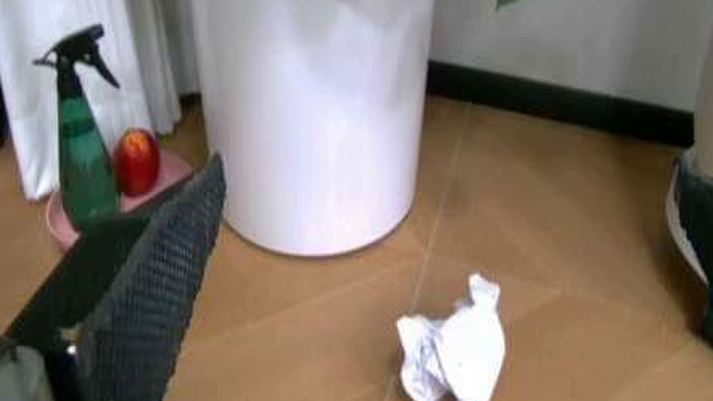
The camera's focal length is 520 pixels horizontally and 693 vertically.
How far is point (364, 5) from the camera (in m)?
0.634
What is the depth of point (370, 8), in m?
0.641
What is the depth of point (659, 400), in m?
0.629
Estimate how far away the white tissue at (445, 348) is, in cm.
61.9
